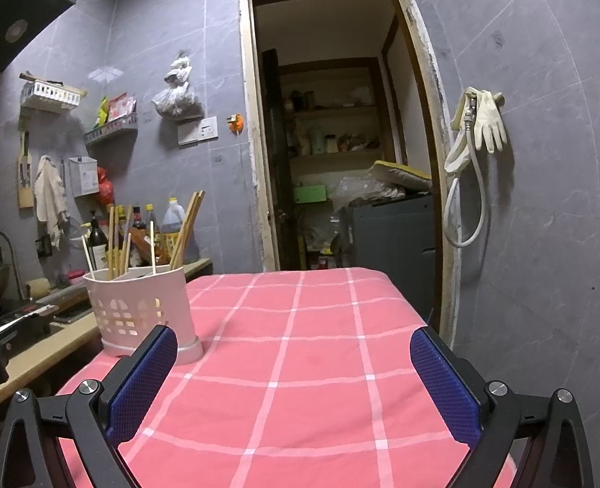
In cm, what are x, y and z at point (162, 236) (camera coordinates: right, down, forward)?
(-52.6, -2.9, 98.3)

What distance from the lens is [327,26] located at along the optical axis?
168.9 cm

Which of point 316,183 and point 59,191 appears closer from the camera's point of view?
point 59,191

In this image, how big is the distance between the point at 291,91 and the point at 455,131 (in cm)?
167.0

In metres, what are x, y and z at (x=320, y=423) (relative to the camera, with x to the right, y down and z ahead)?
(0.020, 0.159, 0.211)

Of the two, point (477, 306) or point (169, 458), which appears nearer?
point (169, 458)

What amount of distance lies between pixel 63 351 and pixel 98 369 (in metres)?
0.13

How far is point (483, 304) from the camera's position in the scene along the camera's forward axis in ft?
2.96

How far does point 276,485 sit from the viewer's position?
14.5 cm

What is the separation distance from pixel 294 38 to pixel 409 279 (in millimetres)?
2112

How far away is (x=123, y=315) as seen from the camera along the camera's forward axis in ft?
1.05

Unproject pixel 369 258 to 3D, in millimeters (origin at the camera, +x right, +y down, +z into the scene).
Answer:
(347, 72, 1362)

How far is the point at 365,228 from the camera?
1342mm

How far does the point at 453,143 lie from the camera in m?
0.90

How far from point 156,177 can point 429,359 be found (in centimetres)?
117.5

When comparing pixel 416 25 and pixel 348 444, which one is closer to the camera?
pixel 348 444

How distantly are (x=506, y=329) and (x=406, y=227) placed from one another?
0.73m

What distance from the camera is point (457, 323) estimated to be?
3.299ft

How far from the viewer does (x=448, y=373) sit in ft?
0.25

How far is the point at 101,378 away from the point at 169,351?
312 mm

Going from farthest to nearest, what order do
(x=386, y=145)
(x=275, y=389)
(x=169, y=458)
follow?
1. (x=386, y=145)
2. (x=275, y=389)
3. (x=169, y=458)

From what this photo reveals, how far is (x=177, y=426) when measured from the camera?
0.680 ft

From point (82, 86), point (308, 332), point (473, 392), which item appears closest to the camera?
point (473, 392)
